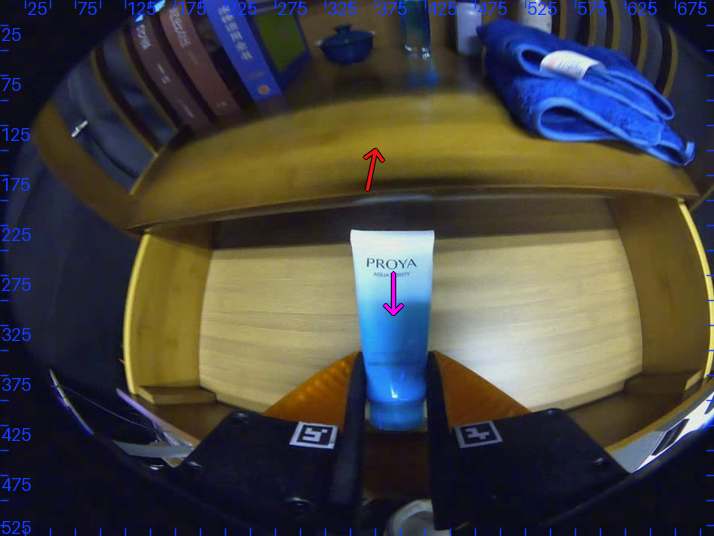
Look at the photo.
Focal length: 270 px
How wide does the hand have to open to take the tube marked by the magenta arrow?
3.0 cm
